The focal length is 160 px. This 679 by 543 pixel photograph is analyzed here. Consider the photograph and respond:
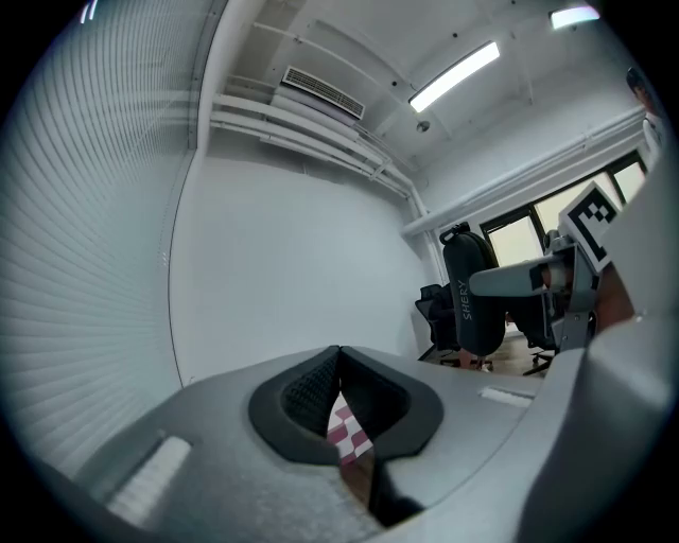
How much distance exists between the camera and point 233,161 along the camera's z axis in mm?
1178

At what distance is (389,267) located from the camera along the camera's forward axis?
2.039m

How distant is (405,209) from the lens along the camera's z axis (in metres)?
2.700

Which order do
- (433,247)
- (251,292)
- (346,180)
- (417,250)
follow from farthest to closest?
(417,250), (433,247), (346,180), (251,292)

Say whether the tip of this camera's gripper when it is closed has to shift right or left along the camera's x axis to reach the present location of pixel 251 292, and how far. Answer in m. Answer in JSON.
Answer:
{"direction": "left", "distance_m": 0.629}

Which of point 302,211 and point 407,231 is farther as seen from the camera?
point 407,231

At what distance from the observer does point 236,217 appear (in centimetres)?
109.7

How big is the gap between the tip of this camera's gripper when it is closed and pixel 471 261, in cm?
15.9

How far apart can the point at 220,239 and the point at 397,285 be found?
1.969m

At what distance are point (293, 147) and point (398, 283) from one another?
6.608ft

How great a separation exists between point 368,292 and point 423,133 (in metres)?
2.564

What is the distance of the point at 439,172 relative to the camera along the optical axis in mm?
2122

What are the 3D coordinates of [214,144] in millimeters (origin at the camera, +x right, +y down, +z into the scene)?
(-1227, -1238, 1084)

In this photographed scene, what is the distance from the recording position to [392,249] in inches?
85.83

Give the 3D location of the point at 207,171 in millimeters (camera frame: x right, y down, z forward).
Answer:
(-1141, -857, 1012)

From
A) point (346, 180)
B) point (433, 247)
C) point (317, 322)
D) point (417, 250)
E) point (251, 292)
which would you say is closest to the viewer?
point (251, 292)

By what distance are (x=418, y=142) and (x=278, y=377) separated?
3.172m

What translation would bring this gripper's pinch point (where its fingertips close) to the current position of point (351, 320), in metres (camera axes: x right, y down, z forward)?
(0.103, 0.421, 1.351)

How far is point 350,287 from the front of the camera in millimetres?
1564

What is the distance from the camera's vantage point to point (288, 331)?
3.650 feet

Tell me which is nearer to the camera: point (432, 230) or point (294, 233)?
point (294, 233)

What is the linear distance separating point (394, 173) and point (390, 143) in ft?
1.955

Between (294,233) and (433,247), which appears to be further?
(433,247)

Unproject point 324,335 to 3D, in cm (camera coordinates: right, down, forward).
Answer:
(-13.0, 54.0, 126.3)

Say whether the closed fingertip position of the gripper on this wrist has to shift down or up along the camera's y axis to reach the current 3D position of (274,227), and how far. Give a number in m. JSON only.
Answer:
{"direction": "up", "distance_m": 0.417}

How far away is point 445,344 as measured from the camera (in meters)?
1.408

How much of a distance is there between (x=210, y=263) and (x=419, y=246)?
2.932 meters
